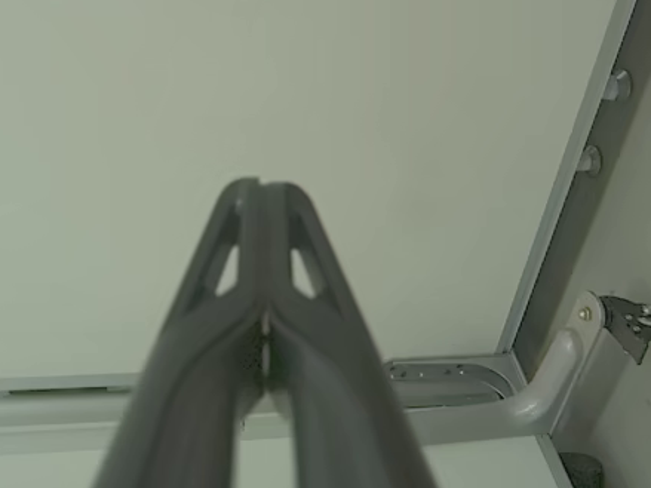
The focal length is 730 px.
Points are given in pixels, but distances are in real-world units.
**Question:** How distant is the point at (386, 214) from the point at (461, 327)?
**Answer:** 228 mm.

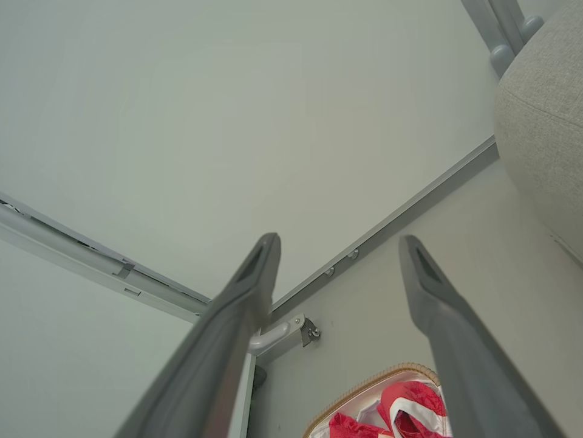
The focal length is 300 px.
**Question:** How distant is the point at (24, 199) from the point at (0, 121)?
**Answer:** 190 mm.

